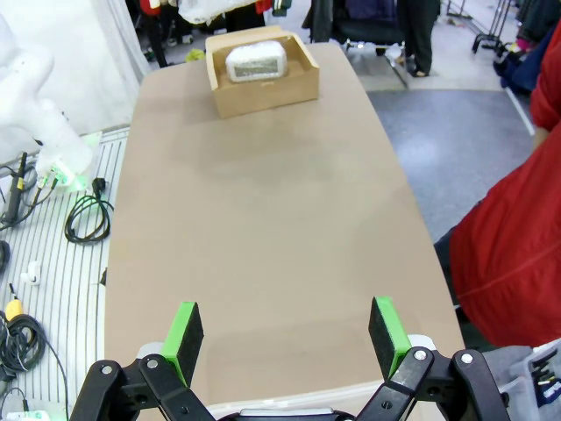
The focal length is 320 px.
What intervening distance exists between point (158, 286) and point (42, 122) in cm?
56.7

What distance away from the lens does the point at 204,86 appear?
0.788m

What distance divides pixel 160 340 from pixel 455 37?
3590 millimetres

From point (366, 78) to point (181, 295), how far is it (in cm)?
221.0

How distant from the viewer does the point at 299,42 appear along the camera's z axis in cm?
72.2

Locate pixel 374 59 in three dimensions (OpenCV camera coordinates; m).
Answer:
(0.775, -1.292, 2.336)

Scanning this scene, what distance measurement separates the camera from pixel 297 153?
645mm

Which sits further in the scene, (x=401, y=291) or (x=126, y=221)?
(x=126, y=221)

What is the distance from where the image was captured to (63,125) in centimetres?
71.9

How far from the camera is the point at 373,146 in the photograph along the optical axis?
25.39 inches

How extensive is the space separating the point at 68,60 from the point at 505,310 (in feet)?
7.173

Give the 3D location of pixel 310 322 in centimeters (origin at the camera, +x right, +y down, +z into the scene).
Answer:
(4.6, 16.4, 47.3)

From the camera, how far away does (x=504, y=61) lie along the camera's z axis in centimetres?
217.5

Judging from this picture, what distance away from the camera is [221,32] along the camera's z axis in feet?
8.507

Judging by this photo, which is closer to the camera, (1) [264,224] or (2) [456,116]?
(1) [264,224]

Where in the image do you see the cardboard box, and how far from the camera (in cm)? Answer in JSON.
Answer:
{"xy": [262, 86], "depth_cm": 66.1}

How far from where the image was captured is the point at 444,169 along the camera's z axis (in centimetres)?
173.6

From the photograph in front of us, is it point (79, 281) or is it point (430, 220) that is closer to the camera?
point (79, 281)
